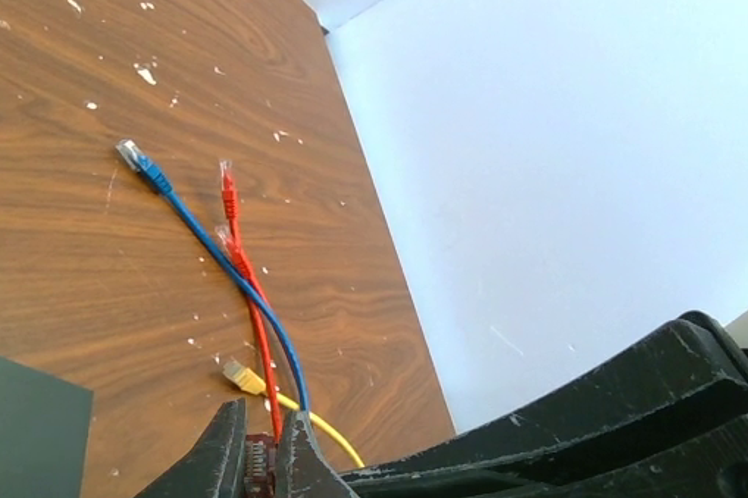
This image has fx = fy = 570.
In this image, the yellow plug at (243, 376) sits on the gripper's left.
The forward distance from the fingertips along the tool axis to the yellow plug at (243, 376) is 15.3 cm.
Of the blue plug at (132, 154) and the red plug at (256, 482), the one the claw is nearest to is the red plug.
